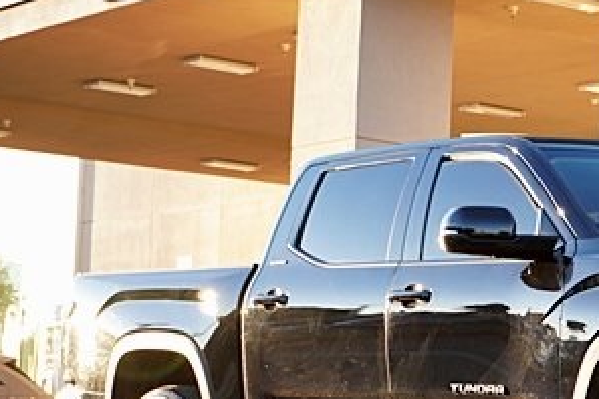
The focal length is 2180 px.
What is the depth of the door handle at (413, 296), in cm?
958.8
